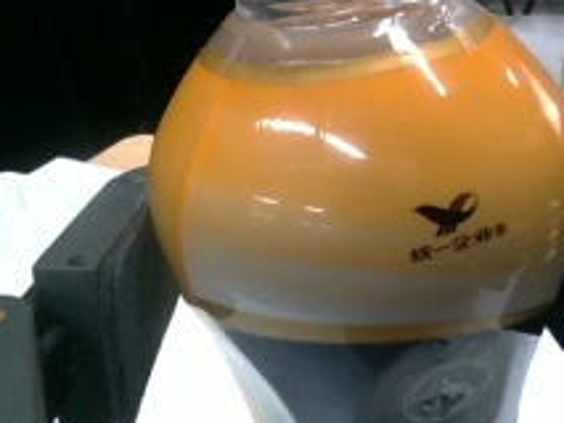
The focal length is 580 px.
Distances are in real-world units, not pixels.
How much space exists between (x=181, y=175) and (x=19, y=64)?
1350mm

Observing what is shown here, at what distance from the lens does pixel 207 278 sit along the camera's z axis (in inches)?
2.91

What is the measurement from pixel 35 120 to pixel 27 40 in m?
0.175

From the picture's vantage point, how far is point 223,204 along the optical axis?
0.069m

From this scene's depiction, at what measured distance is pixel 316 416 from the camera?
3.20 inches

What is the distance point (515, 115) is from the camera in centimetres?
6.6

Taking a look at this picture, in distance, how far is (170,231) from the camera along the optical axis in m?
0.076

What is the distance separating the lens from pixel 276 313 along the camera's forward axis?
0.232 feet

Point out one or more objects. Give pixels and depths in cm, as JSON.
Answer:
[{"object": "bottle", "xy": [361, 212], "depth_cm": 6.4}]

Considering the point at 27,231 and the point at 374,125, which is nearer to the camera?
the point at 374,125

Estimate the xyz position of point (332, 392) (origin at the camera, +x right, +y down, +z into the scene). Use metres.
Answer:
(0.007, 0.024, 0.077)

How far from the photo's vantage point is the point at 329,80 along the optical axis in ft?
0.217

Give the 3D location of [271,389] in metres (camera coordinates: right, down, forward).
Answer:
(-0.001, 0.025, 0.082)

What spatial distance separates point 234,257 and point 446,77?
0.033m

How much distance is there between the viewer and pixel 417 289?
2.62 inches

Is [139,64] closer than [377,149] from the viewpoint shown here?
No

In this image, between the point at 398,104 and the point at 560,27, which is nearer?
the point at 398,104

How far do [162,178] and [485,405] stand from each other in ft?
0.183
